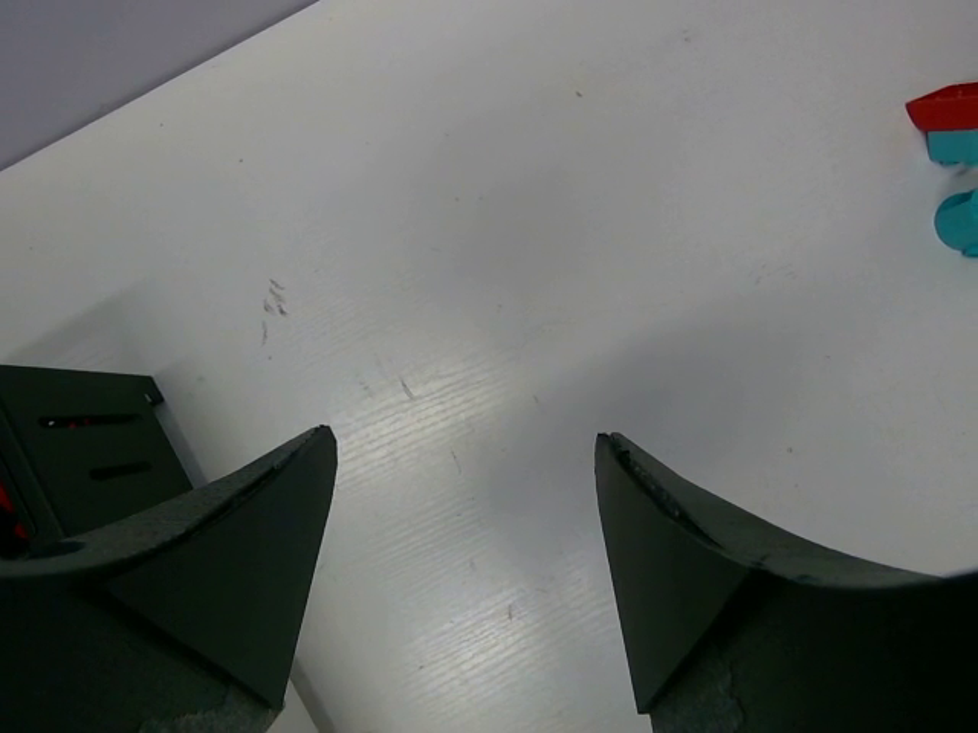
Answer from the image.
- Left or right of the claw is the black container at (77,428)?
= left
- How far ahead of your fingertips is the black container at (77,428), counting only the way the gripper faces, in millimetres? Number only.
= 86
